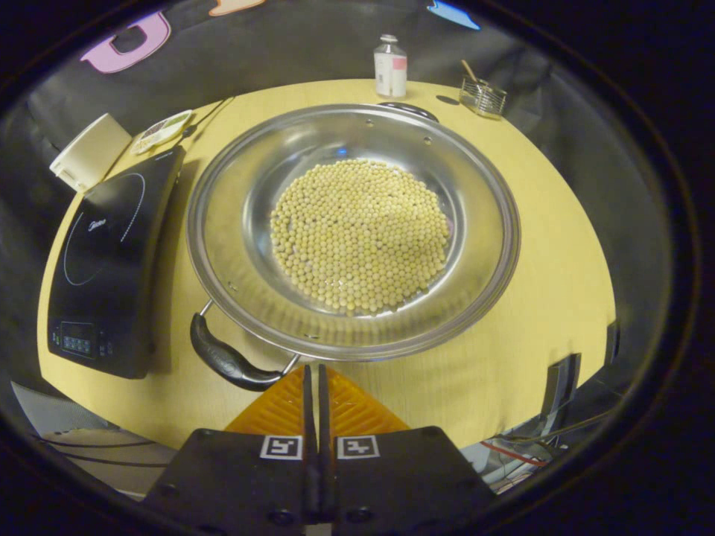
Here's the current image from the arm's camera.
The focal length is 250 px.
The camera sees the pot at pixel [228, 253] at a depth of 7.2 inches.
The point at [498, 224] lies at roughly 7.0 inches from the camera.
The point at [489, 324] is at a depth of 8.0 inches.
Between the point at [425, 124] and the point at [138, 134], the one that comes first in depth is the point at [425, 124].
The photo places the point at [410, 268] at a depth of 8.6 inches.
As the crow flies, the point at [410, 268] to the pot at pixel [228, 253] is 6.4 inches.
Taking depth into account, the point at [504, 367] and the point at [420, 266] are 5.8 inches apart.
